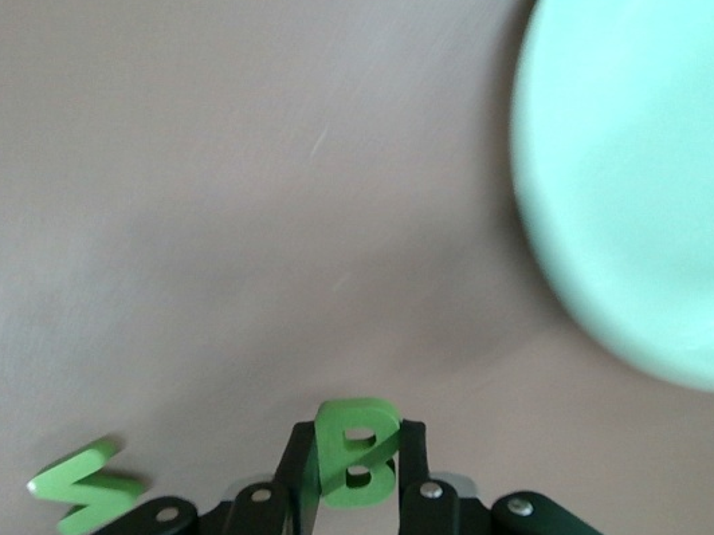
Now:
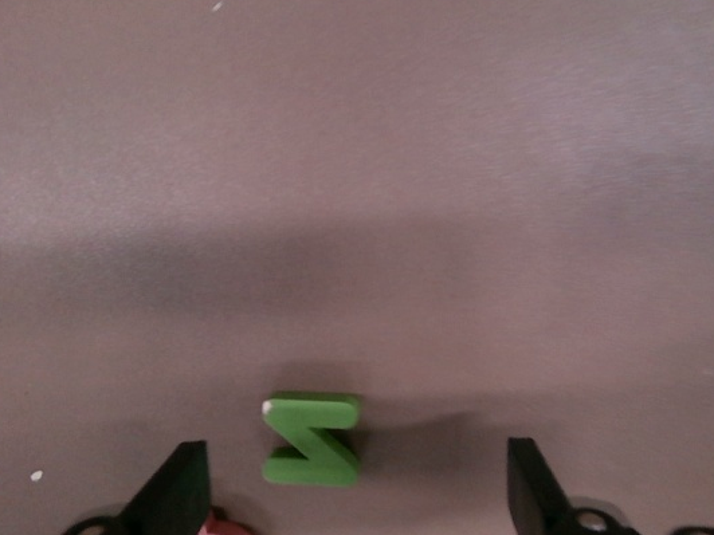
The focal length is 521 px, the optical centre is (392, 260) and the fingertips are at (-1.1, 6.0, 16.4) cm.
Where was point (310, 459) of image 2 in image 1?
[91, 504]
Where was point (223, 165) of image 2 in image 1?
out of view
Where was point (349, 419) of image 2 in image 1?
[97, 460]
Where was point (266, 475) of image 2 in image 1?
out of view
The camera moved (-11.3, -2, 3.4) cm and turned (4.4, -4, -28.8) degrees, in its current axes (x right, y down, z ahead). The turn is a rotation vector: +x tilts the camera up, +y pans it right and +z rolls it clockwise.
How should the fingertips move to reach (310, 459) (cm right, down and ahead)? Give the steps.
In image 1: (91, 504)
Lens distortion: small
Without the rotation = (91, 504) rotated by (-4.4, 4, 28.8) degrees = (42, 374)
Shift in x = 42 - 310 = -268 px
Pixels from centre = 42 - 392 = -350 px
Depth = (focal length · move right - pixels from centre · move ahead) / shift = (521 · (-11.3) - (-350) · 3.4) / (-268) = (-5887.3 - (-1190)) / (-268) = -4697.3 / (-268) = 17.5 cm
Right of the camera = (x - centre x) · depth / focal length = (310 - 392) · 17.5 / 521 = -2.8 cm
Down from the camera = (y - centre y) · depth / focal length = (459 - 260) · 17.5 / 521 = 6.7 cm
Offset = (right, down, depth) - fingertips = (-2.8, 6.7, 17.5) - (-1.1, 6.0, 16.4) = (-1.7, 0.7, 1.1) cm
Would closing now pinch that exact spot? maybe
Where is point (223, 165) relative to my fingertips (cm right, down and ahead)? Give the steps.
In image 1: out of view, so can't triangulate
Depth by eye ≈ 16.9 cm
Right of the camera = (x - centre x) · depth / focal length = (223 - 392) · 16.9 / 521 = -5.5 cm
Down from the camera = (y - centre y) · depth / focal length = (165 - 260) · 16.9 / 521 = -3.1 cm
Offset = (right, down, depth) - fingertips = (-5.5, -3.1, 16.9) - (-1.1, 6.0, 16.4) = (-4.4, -9.1, 0.5) cm
Would closing now pinch that exact spot? no
